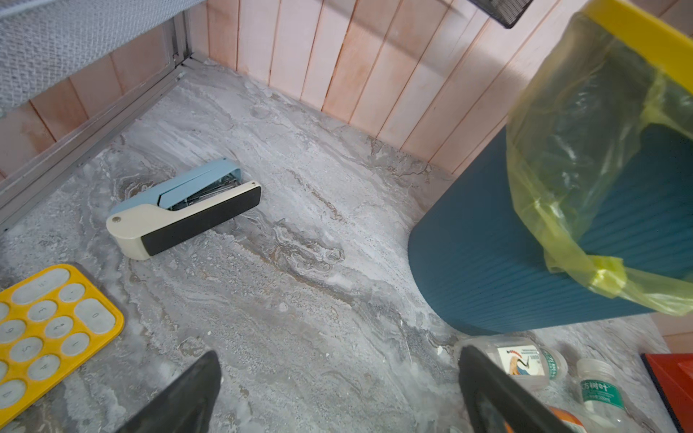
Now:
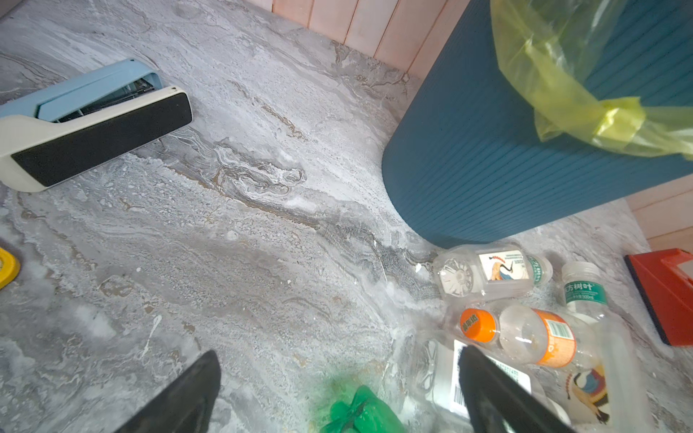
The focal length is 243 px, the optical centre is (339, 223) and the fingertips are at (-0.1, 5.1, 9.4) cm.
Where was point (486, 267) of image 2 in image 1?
[504, 360]
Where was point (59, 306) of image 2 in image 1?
[148, 361]
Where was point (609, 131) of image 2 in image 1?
[601, 284]
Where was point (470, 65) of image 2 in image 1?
[490, 197]
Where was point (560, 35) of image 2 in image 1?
[560, 202]
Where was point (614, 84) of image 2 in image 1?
[603, 243]
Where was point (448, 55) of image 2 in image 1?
[472, 182]
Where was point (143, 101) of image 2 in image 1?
[231, 194]
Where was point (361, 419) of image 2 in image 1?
out of view
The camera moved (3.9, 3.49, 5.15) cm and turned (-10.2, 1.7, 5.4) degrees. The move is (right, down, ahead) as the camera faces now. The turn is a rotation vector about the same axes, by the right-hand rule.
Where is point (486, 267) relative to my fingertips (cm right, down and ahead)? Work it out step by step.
In image 1: (504, 360)
Lens distortion: small, but non-square pixels can throw off triangulation
Depth by eye ≈ 25.3 cm
Right of the camera ≈ 15.3 cm
Down from the camera ≈ 4.3 cm
From the fingertips = (right, down, depth) - fingertips = (15.3, 4.3, 25.3) - (-0.1, 5.1, 9.4) = (15.4, -0.8, 15.9) cm
Between the fingers? no
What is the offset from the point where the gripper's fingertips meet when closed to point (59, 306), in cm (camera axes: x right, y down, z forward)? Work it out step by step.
In image 1: (148, 361)
Lens distortion: small
Corrected for the turn = (148, 361) rotated by (10.2, -1.7, -5.4) degrees = (164, 327)
Shift in x = 164 - 59 = 105 px
Pixels from centre = 164 - 339 = -175 px
Depth = (focal length * move right - pixels from centre * move ahead) / shift = (243 * 3.9 - (-175) * 5.15) / 105 = (947.7 - (-901.25)) / 105 = 1848.95 / 105 = 17.6 cm
Right of the camera ≈ -20.4 cm
Down from the camera ≈ 5.6 cm
From the fingertips = (right, down, depth) - fingertips = (-20.4, 5.6, 17.6) - (-0.1, 5.1, 9.4) = (-20.3, 0.5, 8.2) cm
Between the fingers? no
